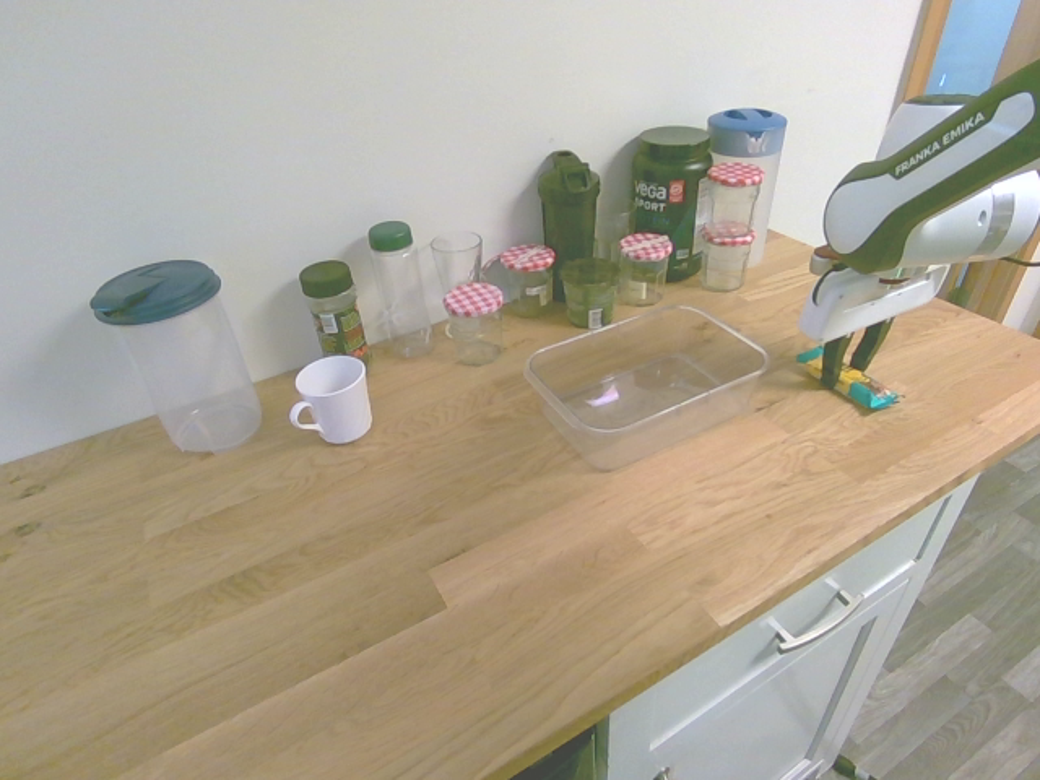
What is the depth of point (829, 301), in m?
0.698
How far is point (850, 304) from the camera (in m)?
0.719
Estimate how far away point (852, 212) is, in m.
0.569
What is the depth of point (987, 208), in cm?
54.9
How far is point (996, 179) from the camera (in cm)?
46.0
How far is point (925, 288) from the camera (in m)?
0.762
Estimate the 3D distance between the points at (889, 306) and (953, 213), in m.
0.218
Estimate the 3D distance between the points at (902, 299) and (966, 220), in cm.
21.9
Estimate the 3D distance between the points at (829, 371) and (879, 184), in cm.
31.2
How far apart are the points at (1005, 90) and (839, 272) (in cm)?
26.9
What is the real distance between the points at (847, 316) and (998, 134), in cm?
30.2
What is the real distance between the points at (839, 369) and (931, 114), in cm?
30.6
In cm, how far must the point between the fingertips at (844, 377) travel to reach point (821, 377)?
3.6
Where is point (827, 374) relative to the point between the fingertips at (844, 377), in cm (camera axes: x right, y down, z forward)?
-3.4, -0.4, -2.6
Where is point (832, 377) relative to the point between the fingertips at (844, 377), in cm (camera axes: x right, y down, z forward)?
-3.0, 0.1, -3.1
